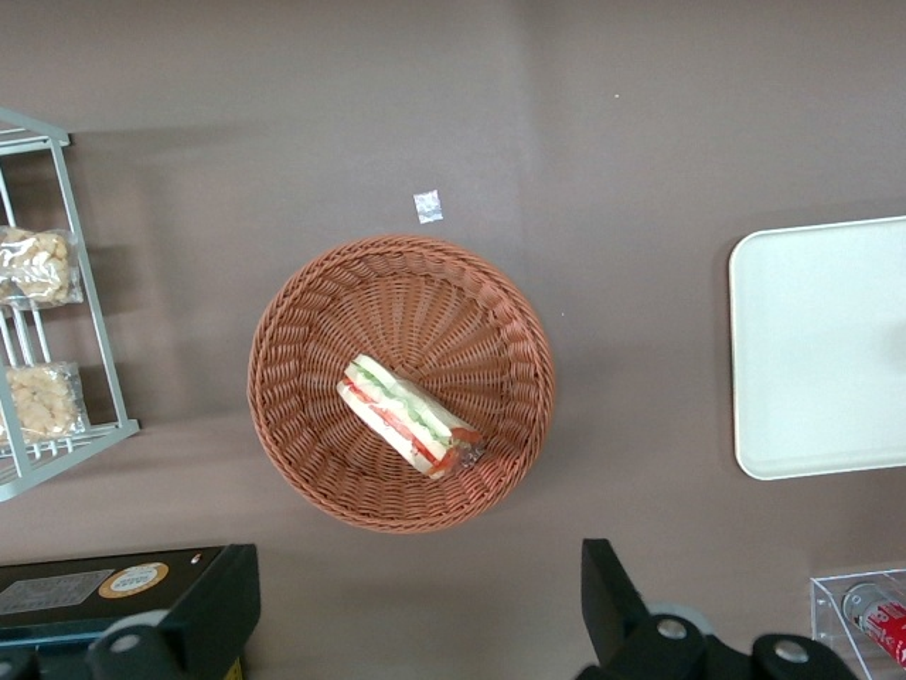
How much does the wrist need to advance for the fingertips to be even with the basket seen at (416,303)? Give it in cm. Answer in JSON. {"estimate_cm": 40.9}
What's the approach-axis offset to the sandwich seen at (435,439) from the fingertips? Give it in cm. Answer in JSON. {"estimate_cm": 30.2}
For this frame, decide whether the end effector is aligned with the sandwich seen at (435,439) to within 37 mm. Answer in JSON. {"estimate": false}
